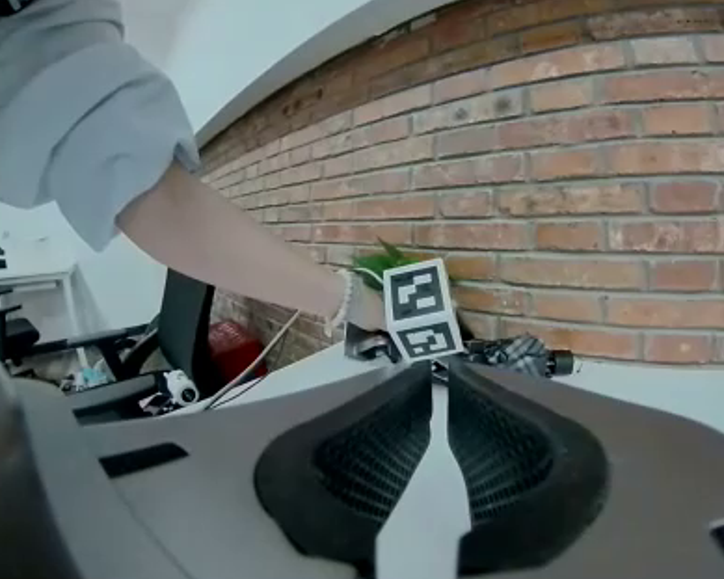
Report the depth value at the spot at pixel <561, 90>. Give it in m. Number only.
0.298
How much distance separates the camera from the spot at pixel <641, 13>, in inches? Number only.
6.1
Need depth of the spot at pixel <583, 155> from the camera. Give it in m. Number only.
0.306
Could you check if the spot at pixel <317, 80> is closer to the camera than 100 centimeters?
Yes
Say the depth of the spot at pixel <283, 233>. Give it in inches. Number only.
39.7
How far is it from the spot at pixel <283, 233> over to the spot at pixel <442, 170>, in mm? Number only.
671
